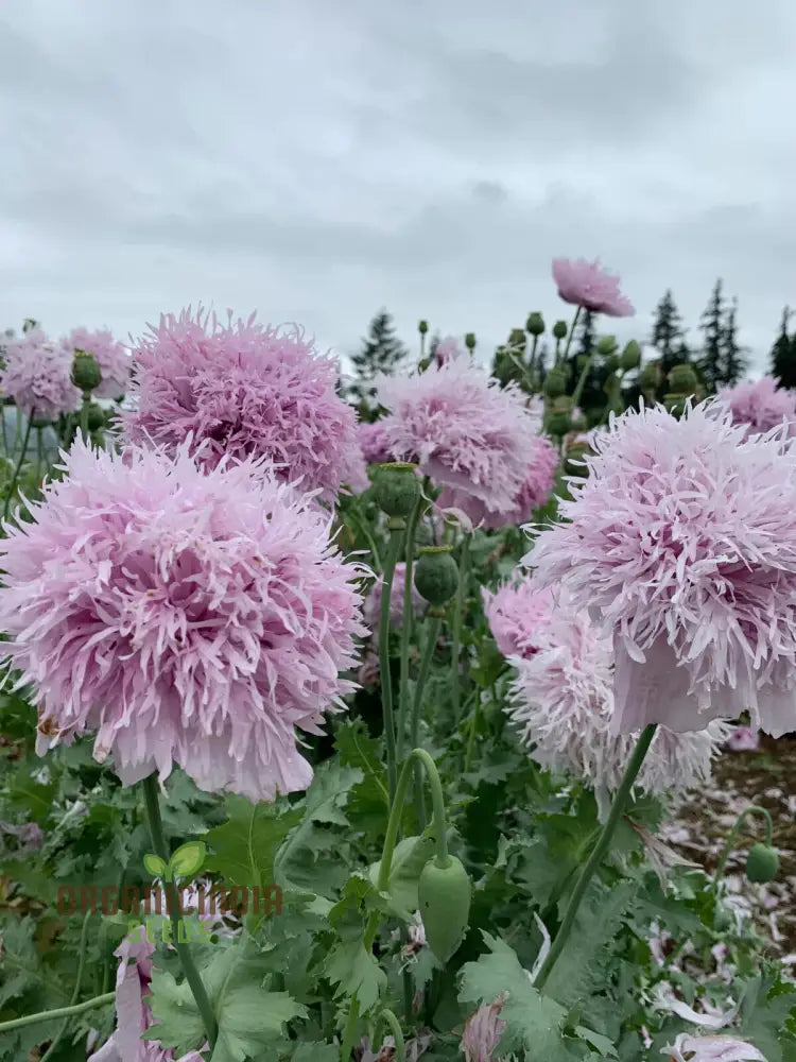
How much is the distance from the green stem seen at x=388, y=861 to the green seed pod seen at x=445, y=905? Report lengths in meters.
0.032 meters.
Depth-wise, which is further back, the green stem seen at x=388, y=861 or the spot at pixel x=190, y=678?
The green stem seen at x=388, y=861.
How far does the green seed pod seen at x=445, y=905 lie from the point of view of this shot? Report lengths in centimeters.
36.1 centimeters.
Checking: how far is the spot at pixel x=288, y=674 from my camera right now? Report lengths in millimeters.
332 millimeters.
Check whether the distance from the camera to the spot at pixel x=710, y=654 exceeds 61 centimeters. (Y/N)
N.
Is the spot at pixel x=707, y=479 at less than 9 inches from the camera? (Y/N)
N.
